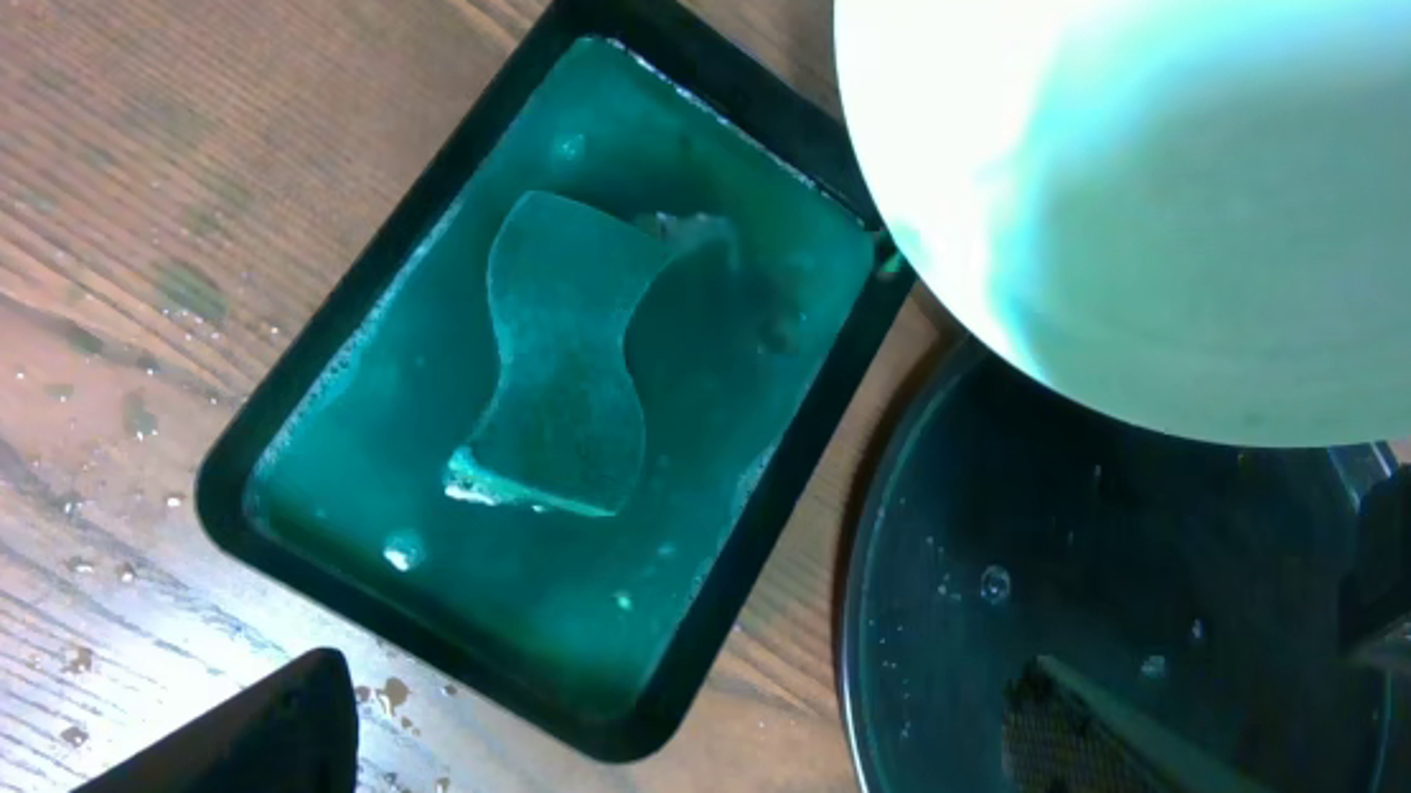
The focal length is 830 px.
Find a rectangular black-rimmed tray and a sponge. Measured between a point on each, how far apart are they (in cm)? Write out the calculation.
Rectangular black-rimmed tray: at (321, 405), depth ≈ 31.0 cm
Sponge: at (563, 352), depth ≈ 33.5 cm
Difference across the image ≈ 9.0 cm
Depth difference = 33.5 − 31.0 = 2.5 cm
Distance = √(difference across the image² + depth difference²) = √(9.0² + 2.5²) = 9.3 cm
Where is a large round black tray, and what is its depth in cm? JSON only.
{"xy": [980, 684], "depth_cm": 36.8}
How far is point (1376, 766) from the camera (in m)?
0.42
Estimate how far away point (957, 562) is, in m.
0.37
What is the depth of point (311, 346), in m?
0.30
